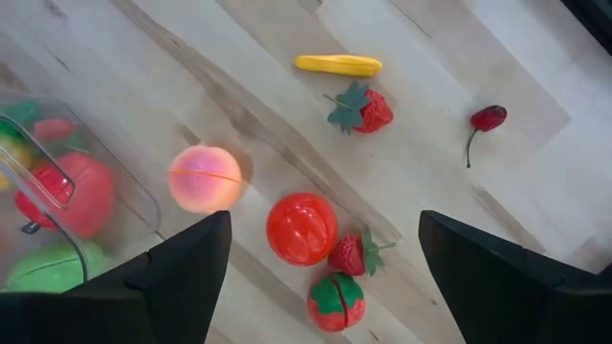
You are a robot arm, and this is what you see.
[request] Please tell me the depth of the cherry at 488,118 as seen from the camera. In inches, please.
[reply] Around 9 inches.
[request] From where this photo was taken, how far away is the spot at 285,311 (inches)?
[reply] Around 11 inches.
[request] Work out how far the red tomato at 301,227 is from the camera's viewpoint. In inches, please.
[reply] Around 9 inches.
